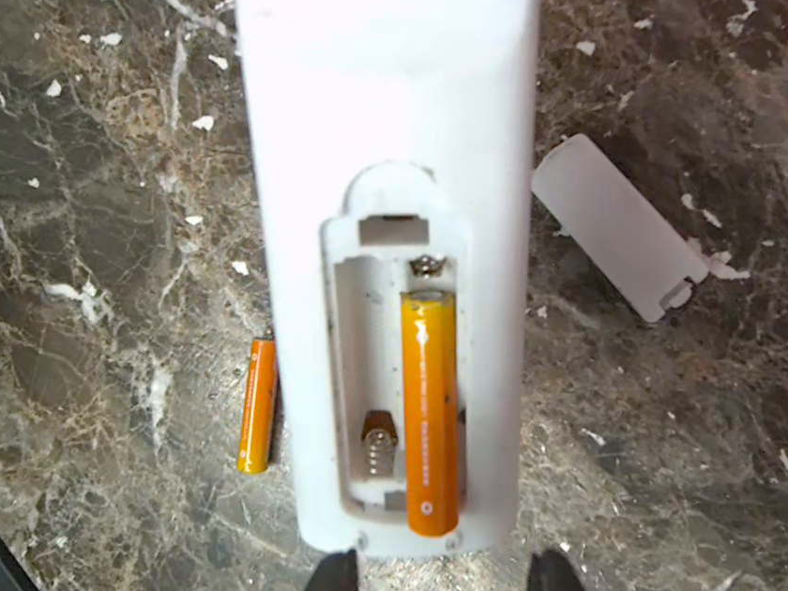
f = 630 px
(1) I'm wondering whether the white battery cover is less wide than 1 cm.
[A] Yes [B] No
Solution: B
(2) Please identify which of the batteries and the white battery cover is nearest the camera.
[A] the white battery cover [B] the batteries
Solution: B
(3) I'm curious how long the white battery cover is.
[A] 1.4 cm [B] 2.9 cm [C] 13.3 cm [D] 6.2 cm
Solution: D
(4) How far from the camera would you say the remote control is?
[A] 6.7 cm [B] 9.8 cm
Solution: B
